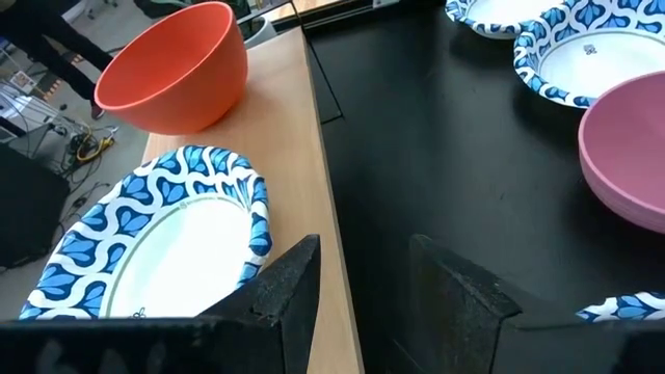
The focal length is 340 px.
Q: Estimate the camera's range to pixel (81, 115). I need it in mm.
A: 2974 mm
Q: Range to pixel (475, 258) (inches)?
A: 12.9 in
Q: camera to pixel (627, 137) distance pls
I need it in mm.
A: 308 mm
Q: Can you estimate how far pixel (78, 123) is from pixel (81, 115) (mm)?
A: 236 mm
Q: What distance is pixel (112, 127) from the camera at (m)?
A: 2.662 m
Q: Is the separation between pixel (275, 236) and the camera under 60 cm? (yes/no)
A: yes
